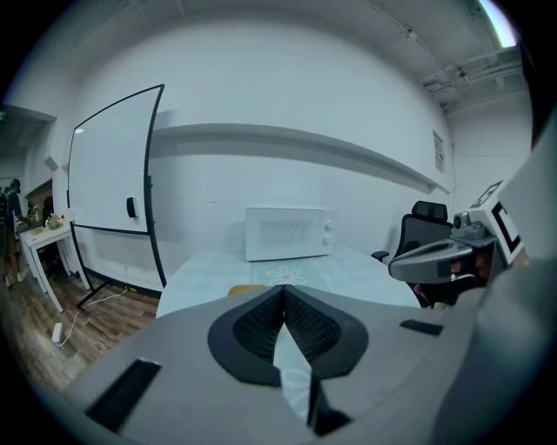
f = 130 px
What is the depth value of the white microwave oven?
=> 56.8 centimeters
